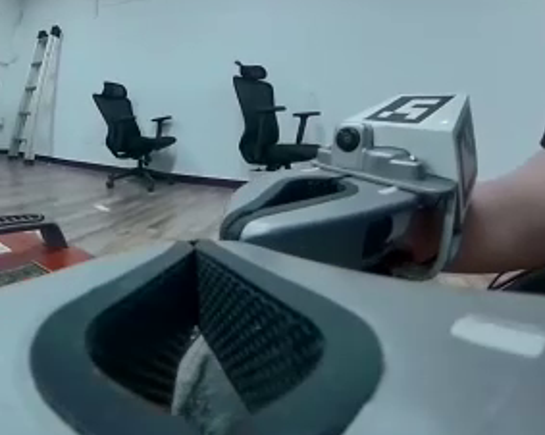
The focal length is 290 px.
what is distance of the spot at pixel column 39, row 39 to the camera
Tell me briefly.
About 9.0 ft.
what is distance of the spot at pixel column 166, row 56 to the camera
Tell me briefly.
About 8.9 ft.
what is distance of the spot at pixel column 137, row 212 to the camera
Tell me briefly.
About 6.3 ft.
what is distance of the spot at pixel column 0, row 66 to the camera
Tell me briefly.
About 9.5 ft.
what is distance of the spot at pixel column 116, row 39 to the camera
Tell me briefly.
About 9.0 ft.
